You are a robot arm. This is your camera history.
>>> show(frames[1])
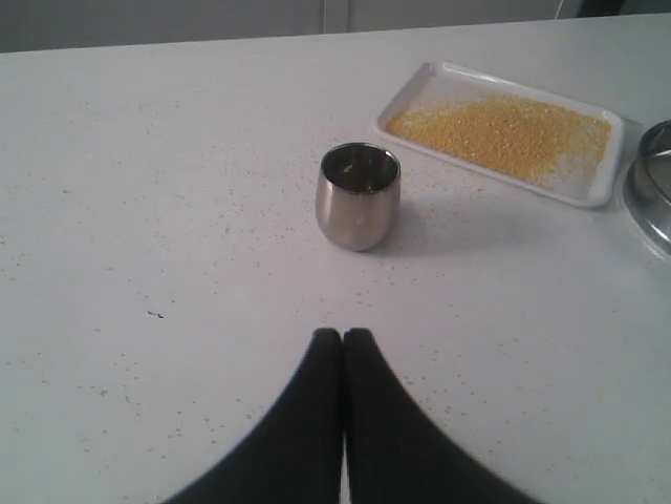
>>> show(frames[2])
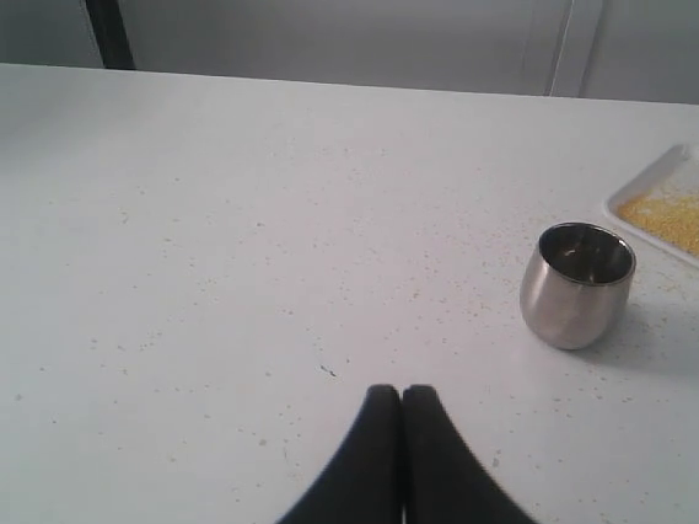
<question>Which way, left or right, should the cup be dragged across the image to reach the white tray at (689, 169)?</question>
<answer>right</answer>
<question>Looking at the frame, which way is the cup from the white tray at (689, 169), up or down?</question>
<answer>down</answer>
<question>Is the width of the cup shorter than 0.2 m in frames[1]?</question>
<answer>yes</answer>
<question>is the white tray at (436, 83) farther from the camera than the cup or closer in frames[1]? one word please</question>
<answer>farther</answer>
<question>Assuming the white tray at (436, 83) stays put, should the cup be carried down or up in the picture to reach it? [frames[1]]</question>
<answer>up</answer>
